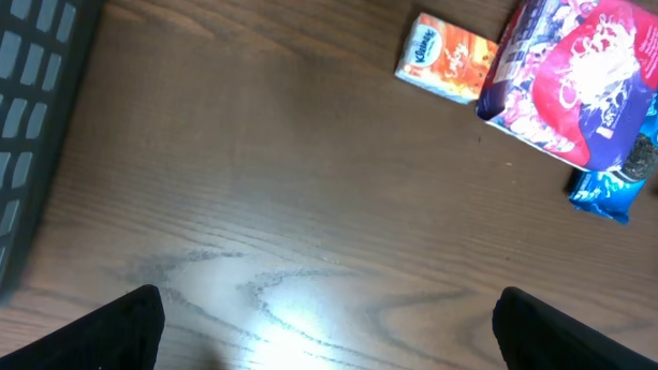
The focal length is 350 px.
distance camera the point at (535, 20) Answer: 27.8 centimetres
How far off is the point at (470, 305) from whoever took this picture? Answer: 34.0 centimetres
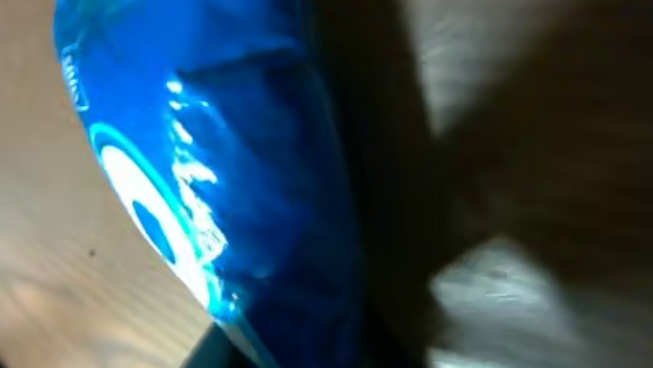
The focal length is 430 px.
distance camera the point at (303, 68) Answer: 5.8 centimetres
How far off is the point at (121, 146) from whoever took this picture? Answer: 6.4 centimetres
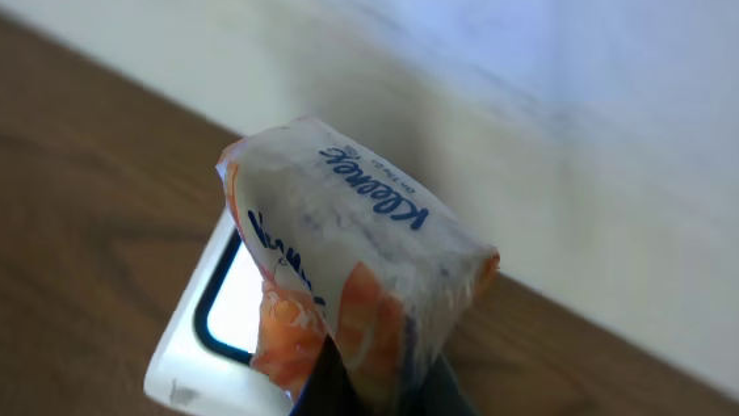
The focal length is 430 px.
distance camera the white scanner at (197, 349) Answer: 18.0 centimetres
How far off is the point at (192, 9) from whoever took this picture? Answer: 21.7 centimetres
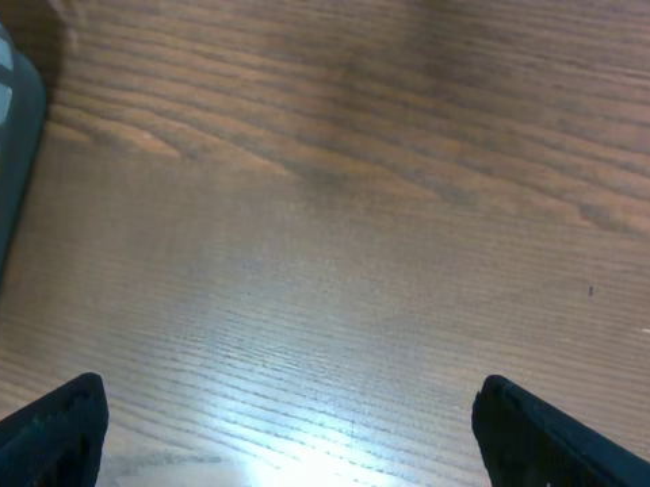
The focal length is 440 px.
distance camera the point at (504, 123) Answer: 27.0 centimetres
How far off is the point at (367, 351) from whoever took this picture? Answer: 27.2 centimetres
